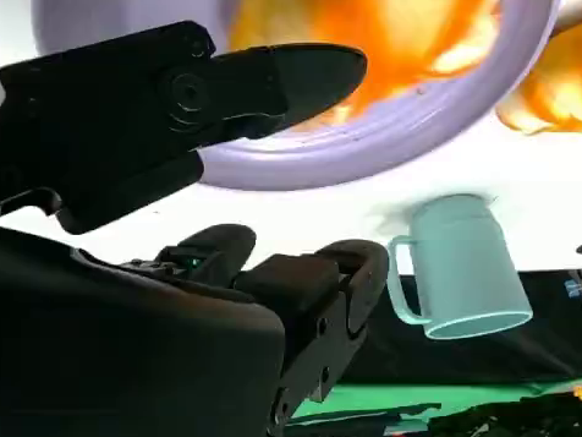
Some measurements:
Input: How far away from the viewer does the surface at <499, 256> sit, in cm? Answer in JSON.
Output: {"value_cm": 34.8}
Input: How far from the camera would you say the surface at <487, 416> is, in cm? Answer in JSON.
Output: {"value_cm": 372.5}
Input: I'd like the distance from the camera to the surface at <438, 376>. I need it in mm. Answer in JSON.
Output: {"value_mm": 815}
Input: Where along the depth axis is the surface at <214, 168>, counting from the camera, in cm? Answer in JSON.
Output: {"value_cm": 25.9}
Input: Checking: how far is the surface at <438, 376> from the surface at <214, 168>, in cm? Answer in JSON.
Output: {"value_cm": 69.3}
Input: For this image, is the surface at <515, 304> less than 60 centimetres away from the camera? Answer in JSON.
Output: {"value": true}
